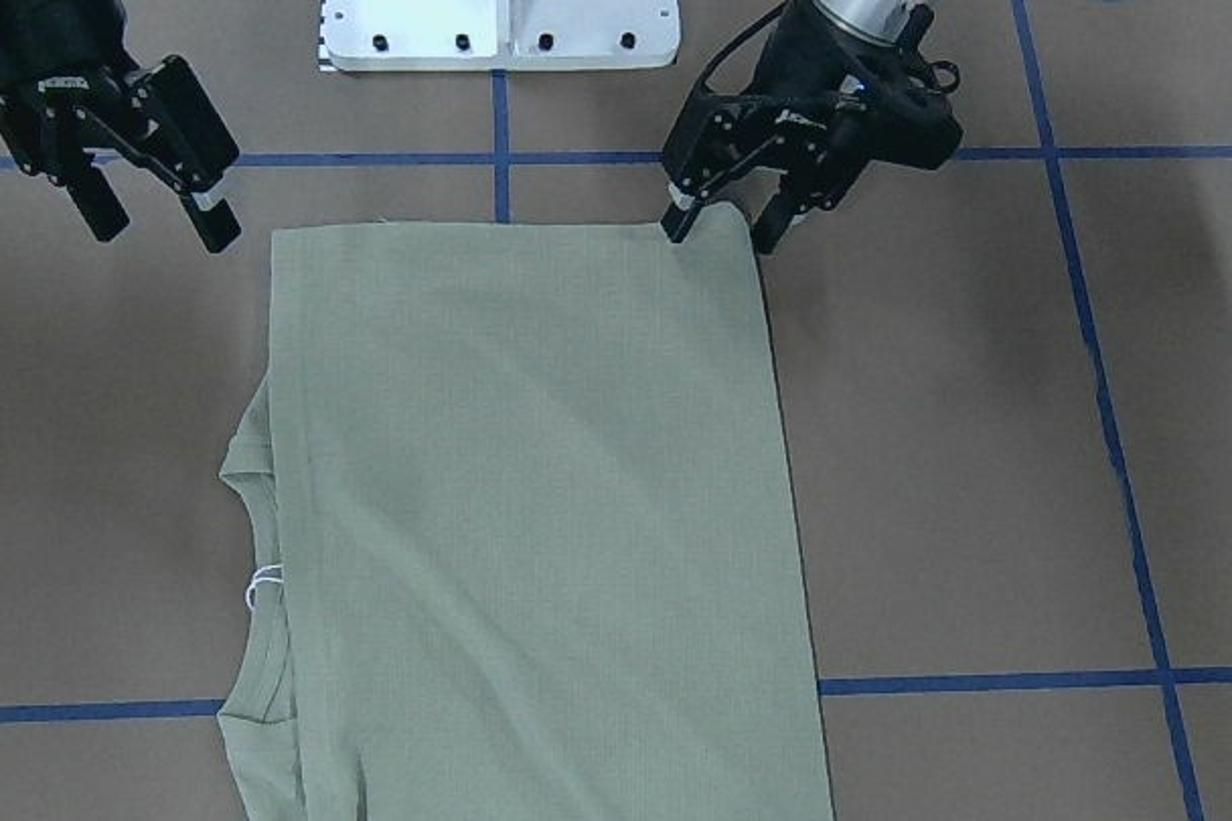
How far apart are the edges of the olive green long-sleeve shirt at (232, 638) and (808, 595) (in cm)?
35.0
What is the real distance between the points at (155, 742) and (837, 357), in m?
0.498
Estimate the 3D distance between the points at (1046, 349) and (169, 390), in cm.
58.8
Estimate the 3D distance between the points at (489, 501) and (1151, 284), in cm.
49.2
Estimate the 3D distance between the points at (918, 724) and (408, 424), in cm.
36.8
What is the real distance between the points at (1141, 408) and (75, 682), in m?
0.699
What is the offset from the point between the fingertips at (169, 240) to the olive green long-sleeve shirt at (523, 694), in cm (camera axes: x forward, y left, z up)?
3.0, -19.5, -25.6
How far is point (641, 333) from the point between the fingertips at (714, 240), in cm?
8.8
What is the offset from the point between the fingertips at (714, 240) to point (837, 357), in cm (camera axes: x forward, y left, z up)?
-0.7, -8.3, -8.0
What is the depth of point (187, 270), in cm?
95.0
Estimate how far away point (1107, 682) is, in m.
0.851
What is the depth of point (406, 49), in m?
1.015
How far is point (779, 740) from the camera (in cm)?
81.6
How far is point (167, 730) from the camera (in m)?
0.815
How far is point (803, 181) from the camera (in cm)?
90.7
